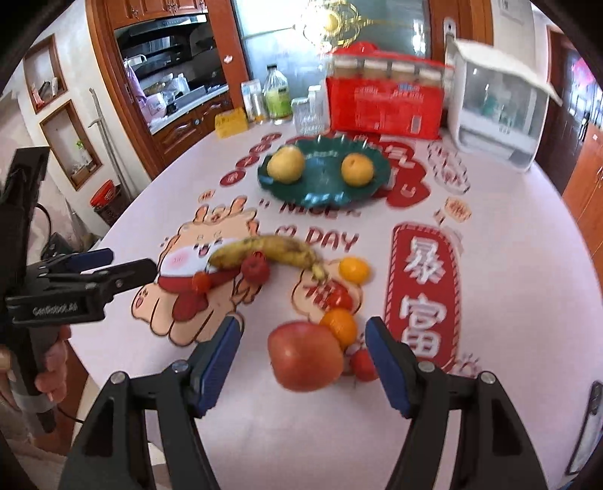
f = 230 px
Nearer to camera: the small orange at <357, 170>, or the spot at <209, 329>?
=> the spot at <209, 329>
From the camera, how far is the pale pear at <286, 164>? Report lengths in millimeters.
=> about 353 mm
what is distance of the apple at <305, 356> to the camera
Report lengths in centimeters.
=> about 16.6 cm
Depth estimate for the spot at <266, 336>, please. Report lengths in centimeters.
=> about 23.9 cm
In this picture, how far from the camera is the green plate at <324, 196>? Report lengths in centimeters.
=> about 34.9 cm
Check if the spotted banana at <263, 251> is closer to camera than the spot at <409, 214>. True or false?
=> true
